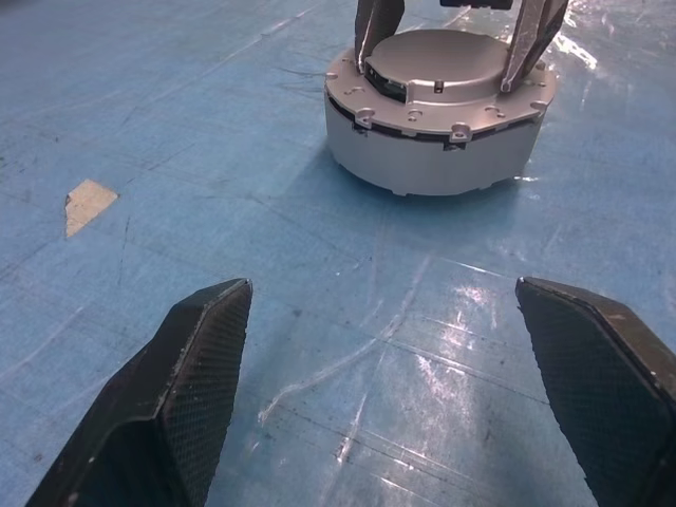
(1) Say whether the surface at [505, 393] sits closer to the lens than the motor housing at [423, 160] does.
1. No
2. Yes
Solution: 2. Yes
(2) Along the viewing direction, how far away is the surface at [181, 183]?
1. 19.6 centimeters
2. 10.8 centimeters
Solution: 1. 19.6 centimeters
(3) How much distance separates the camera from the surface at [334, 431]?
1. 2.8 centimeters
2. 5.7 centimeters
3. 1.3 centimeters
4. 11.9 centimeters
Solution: 4. 11.9 centimeters
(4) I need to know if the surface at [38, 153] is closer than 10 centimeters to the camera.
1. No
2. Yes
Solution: 1. No
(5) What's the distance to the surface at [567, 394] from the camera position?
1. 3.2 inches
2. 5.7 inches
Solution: 1. 3.2 inches
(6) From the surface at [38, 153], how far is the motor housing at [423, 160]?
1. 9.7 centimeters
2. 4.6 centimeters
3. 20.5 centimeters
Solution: 3. 20.5 centimeters
